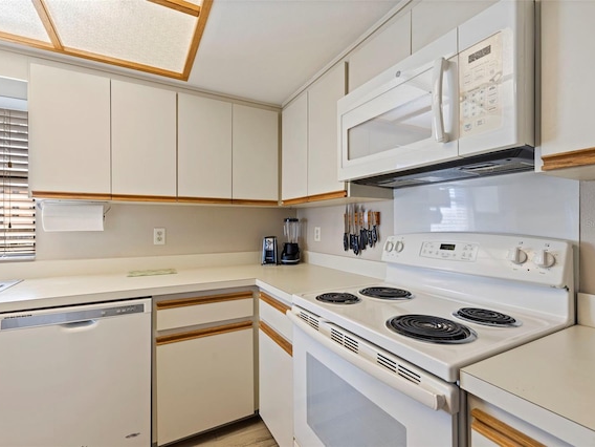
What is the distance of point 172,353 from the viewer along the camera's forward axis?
4.88 ft

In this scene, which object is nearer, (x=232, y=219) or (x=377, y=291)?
(x=377, y=291)

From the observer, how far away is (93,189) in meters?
1.60

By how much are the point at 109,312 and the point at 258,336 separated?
803 mm

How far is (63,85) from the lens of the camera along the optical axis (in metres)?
1.52

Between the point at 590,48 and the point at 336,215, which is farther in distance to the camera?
the point at 336,215

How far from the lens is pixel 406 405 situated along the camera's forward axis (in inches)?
28.8

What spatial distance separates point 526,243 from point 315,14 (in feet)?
4.18

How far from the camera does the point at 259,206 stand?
2.16 m

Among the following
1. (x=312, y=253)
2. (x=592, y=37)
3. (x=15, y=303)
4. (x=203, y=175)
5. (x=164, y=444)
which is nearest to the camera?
(x=592, y=37)

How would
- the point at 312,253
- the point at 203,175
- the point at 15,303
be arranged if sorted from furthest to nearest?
1. the point at 312,253
2. the point at 203,175
3. the point at 15,303

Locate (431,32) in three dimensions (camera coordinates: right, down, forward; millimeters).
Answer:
(501, -719, 1090)

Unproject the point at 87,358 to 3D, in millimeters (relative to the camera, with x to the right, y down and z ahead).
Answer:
(-982, 629, 1297)

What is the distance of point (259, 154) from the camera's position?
2.12 m

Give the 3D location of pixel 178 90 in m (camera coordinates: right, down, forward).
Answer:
(-0.82, -0.91, 1.94)

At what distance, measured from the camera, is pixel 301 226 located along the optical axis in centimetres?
248

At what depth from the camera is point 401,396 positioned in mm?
746

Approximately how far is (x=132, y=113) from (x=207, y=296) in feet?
3.89

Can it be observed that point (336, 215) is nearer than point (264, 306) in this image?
No

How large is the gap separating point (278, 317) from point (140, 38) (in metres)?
1.62

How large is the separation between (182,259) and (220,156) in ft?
2.64

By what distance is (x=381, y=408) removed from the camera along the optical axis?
0.81m

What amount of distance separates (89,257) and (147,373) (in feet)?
2.91
